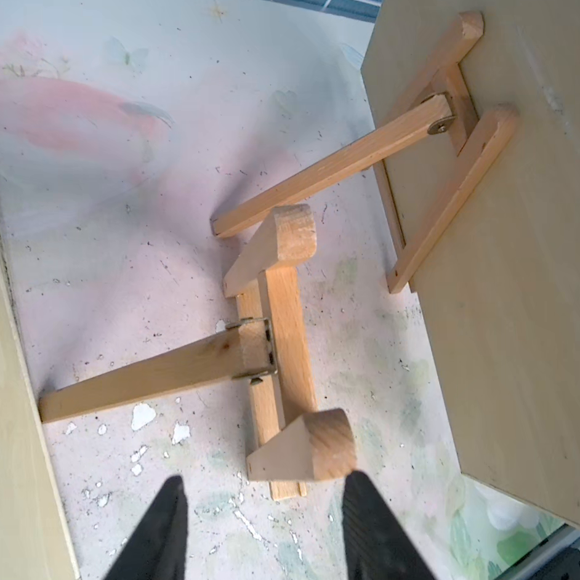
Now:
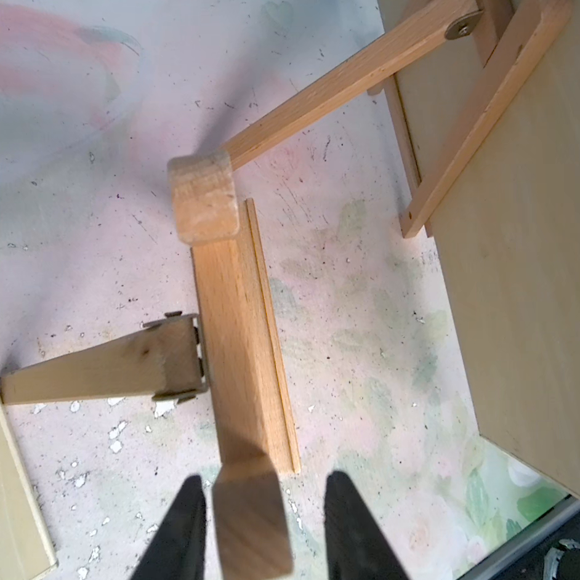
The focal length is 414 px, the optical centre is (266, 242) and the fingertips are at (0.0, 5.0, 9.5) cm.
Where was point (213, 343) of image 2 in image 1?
[280, 339]
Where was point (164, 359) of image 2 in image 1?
[243, 350]
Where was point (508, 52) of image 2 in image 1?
[475, 147]
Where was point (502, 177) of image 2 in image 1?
[473, 240]
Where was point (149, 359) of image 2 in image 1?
[229, 351]
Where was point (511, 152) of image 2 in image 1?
[479, 221]
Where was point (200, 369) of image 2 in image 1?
[270, 358]
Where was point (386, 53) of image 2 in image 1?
[383, 140]
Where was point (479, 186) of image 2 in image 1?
[455, 250]
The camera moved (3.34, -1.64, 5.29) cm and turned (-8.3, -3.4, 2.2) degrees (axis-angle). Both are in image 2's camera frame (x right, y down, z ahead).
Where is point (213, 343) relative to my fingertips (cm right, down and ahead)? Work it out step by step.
Match in image 1: (280, 339)
Lens distortion: small
Without the rotation = (280, 339) rotated by (8.3, 3.4, -2.2) degrees = (307, 277)
Shift in x = 307 - 213 = 94 px
Pixels from centre = 307 - 266 = 41 px
Depth = (focal length · move right - pixels from centre · move ahead) / shift = (414 · 3.34 - 41 · 5.29) / 94 = (1382.76 - 216.89) / 94 = 1165.87 / 94 = 12.4 cm
Right of the camera ≈ -1.6 cm
Down from the camera ≈ 2.8 cm
Offset = (right, down, depth) - fingertips = (-1.6, 2.8, 12.4) - (0.0, 5.0, 9.5) = (-1.6, -2.2, 2.9) cm
If I closed now, would that point be between the fingertips? no
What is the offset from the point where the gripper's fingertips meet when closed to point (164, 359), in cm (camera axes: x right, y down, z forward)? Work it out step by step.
Match in image 1: (243, 350)
Lens distortion: small
Without the rotation = (243, 350) rotated by (8.3, 3.4, -2.2) degrees = (271, 288)
Shift in x = 271 - 164 = 107 px
Pixels from centre = 271 - 266 = 5 px
Depth = (focal length · move right - pixels from centre · move ahead) / shift = (414 · 3.34 - 5 · 5.29) / 107 = (1382.76 - 26.45) / 107 = 1356.31 / 107 = 12.7 cm
Right of the camera ≈ -3.1 cm
Down from the camera ≈ 3.3 cm
Offset = (right, down, depth) - fingertips = (-3.1, 3.3, 12.7) - (0.0, 5.0, 9.5) = (-3.1, -1.7, 3.2) cm
If I closed now, would that point be between the fingertips? no
